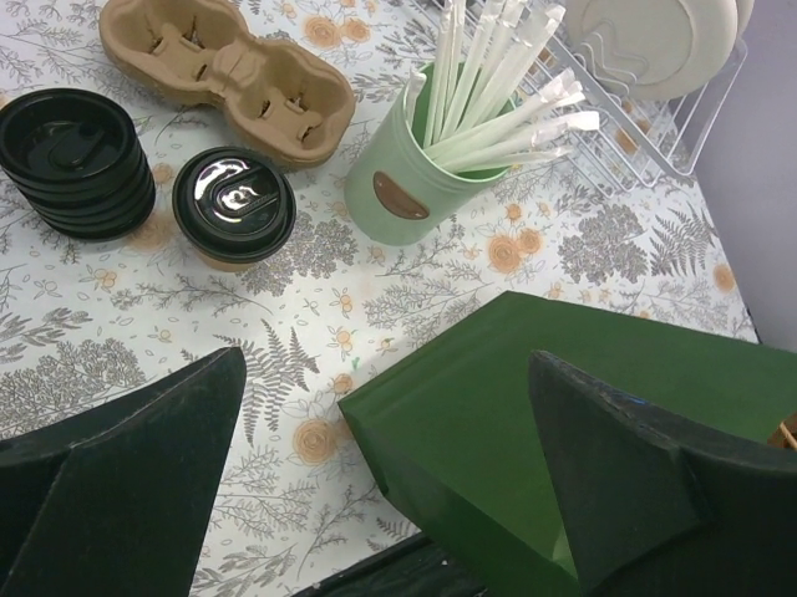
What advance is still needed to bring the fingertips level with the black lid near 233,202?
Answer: The black lid near 233,202 lies ahead of the gripper tips, along the gripper axis, by 19.7cm.
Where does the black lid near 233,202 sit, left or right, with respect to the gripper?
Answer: The black lid near 233,202 lies to the gripper's left.
